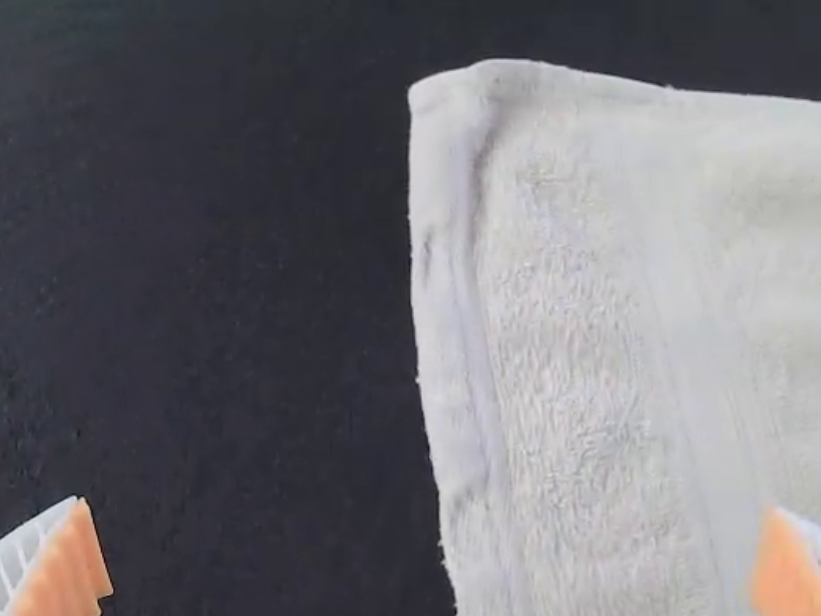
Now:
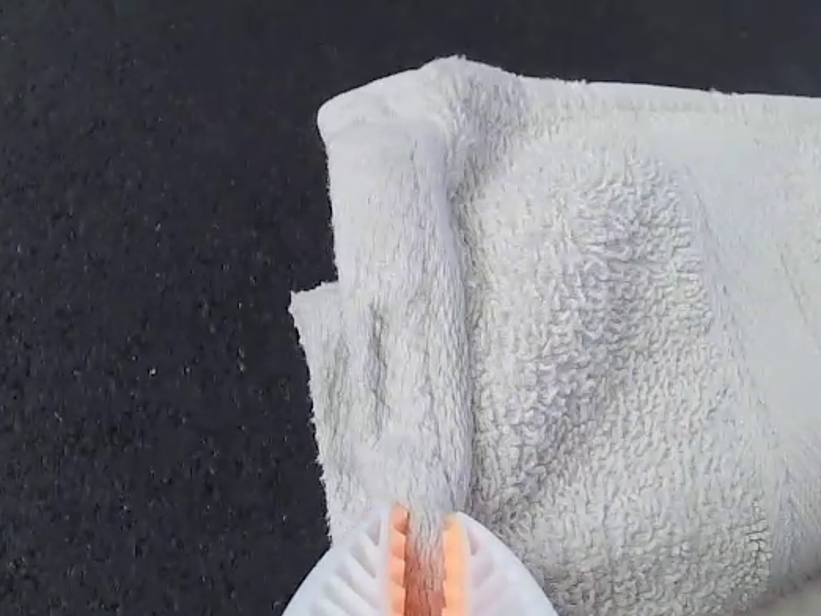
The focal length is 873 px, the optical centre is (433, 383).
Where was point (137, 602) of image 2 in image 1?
out of view
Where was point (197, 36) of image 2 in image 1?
[295, 455]
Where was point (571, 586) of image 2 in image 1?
out of view
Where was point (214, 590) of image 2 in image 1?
out of view
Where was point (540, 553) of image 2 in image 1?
out of view
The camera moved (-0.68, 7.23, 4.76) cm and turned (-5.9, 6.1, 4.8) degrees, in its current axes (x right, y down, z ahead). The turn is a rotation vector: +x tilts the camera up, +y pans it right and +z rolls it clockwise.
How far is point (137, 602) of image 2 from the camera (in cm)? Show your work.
Match in image 1: out of view, so can't triangulate
Depth: about 12.9 cm
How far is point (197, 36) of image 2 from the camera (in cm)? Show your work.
Match in image 1: (295, 455)
Lens distortion: too large to triangulate
Depth: about 16.2 cm
